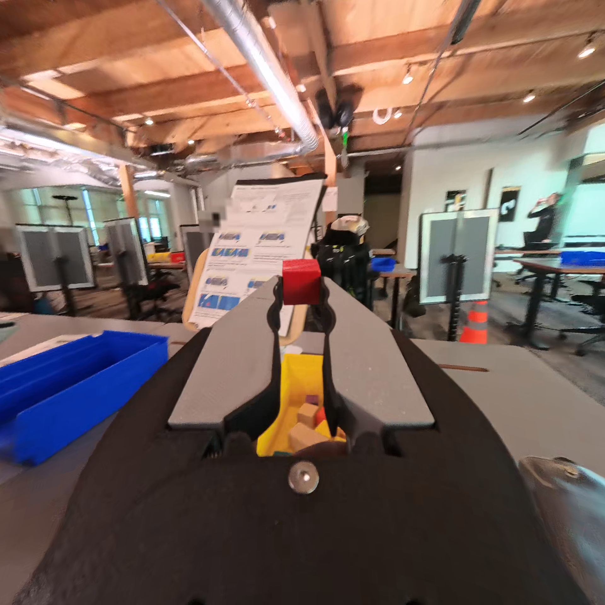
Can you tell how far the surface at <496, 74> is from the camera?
about 396.4 cm

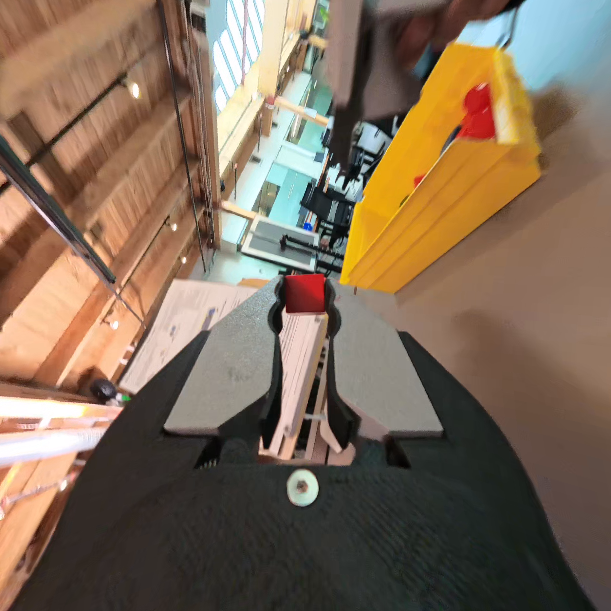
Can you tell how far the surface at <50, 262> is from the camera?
about 272.8 cm

